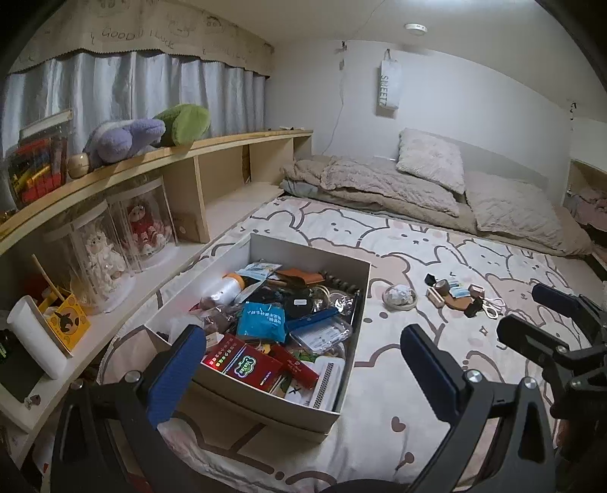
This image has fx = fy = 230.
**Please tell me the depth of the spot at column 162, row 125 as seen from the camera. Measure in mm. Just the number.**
311

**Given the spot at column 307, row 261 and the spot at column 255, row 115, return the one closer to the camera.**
spot at column 307, row 261

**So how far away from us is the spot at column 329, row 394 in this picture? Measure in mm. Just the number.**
223

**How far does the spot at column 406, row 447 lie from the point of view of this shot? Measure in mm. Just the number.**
227

